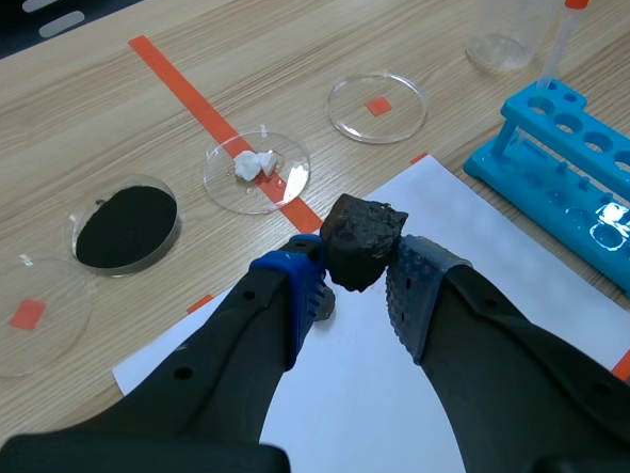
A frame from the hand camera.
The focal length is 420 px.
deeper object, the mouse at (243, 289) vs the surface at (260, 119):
No mouse in view
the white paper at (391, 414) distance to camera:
25 cm
